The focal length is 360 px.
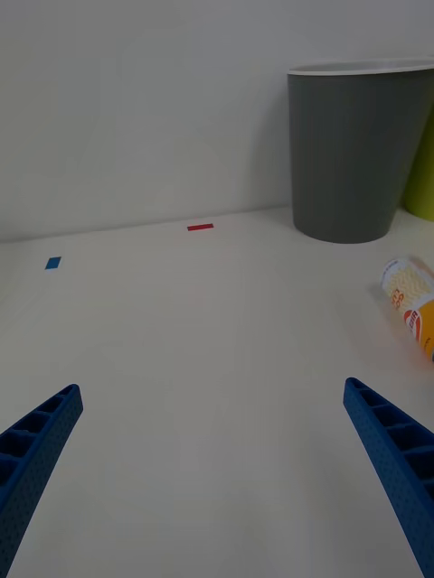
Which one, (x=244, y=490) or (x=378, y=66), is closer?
(x=244, y=490)

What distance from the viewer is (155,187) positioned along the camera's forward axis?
0.611 metres

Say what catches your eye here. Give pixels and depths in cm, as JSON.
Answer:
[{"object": "can", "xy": [410, 294], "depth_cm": 36.0}]

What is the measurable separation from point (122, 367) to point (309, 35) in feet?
1.776

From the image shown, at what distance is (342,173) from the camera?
0.476 metres

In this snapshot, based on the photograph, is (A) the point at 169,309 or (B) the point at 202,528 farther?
(A) the point at 169,309

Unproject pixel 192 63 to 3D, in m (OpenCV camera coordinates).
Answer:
(-0.035, -0.335, 0.519)

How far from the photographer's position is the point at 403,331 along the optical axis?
0.373 m

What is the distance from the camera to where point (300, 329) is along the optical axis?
387 millimetres

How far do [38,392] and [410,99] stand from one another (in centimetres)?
51.6

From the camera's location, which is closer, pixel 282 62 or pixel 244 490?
pixel 244 490

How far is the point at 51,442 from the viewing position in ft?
0.353

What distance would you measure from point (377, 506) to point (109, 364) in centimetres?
25.8

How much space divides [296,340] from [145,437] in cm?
17.8

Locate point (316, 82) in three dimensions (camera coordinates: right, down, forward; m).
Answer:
(0.121, -0.252, 0.425)

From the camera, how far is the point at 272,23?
508 mm

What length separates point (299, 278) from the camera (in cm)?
47.1

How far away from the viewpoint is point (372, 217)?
51.6cm
